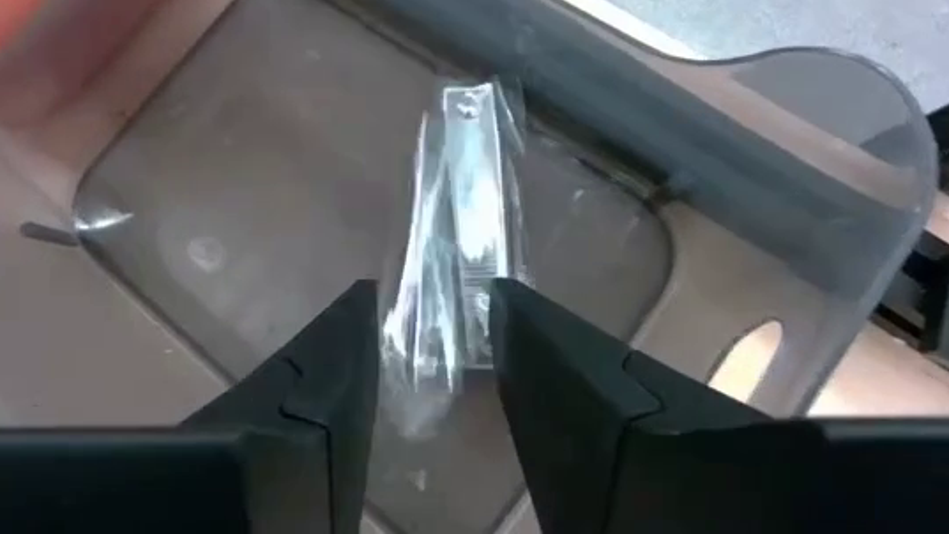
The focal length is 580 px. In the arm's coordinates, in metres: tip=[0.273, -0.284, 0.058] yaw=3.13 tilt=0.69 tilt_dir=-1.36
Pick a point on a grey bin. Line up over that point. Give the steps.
Grey bin: at (271, 234)
Going straight down, the gripper lands at: (462, 338)
Error right in the image ≈ -0.060 m
Error up in the image ≈ 0.035 m
Image right, in the arm's axes = (cos(yaw), sin(yaw)) = (cos(3.13), sin(3.13)) = (-1.000, 0.012)
Image up, in the arm's axes = (-sin(yaw), cos(yaw)) = (-0.012, -1.000)
Move = error right · image right + error up · image up = -0.060 · (-1.000, 0.012) + 0.035 · (-0.012, -1.000) = (0.060, -0.036) m
Target = tip + move = (0.273, -0.284) + (0.060, -0.036) = (0.333, -0.320) m
Length of the move = √(0.060² + (-0.036)²) = 0.070 m
Lined up before moving (within 0.02 m)? 0.070 ≥ 0.02, so no
